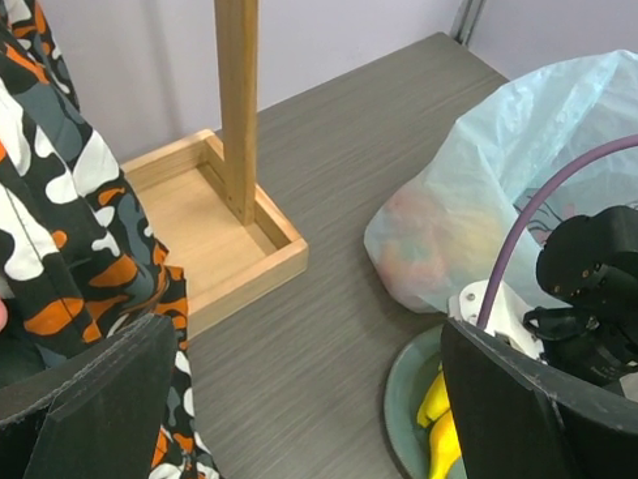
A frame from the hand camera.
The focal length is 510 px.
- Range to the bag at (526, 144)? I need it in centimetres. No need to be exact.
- 54 cm or so.
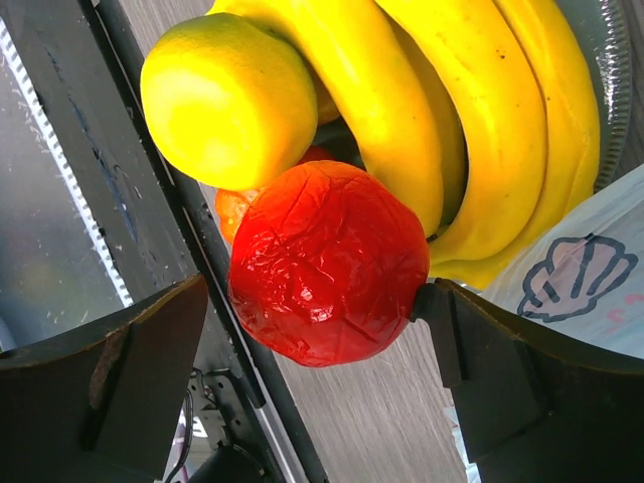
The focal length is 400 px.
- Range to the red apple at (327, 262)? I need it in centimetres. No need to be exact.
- 13 cm or so.
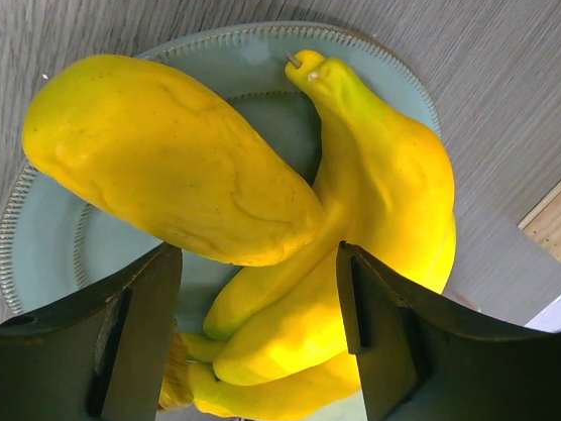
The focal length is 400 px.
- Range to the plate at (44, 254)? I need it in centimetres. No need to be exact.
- 15 cm or so.
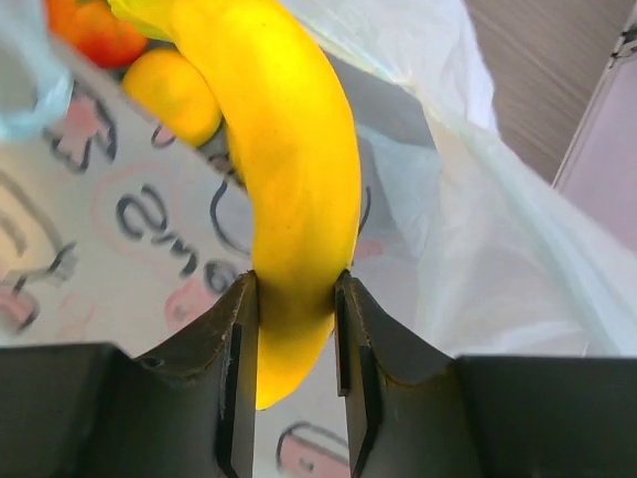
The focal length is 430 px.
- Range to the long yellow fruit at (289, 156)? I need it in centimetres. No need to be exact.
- 12 cm or so.
